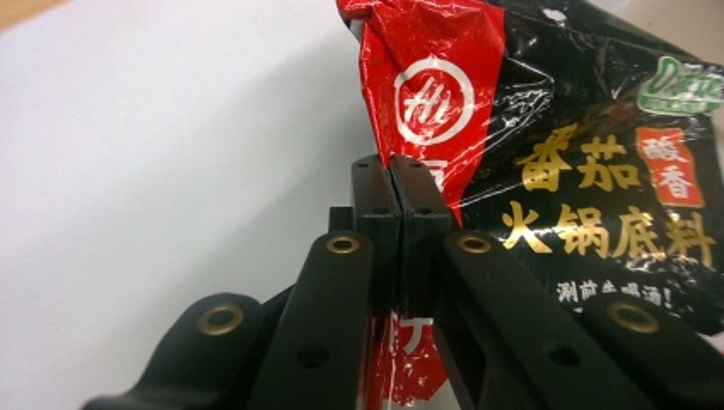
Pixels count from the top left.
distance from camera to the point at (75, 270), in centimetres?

14.2

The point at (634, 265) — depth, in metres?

0.115

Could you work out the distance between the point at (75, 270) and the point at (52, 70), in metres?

0.099

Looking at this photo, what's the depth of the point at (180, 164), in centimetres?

16.1

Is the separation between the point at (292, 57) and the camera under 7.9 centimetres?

No.

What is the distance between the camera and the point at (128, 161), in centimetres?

16.0

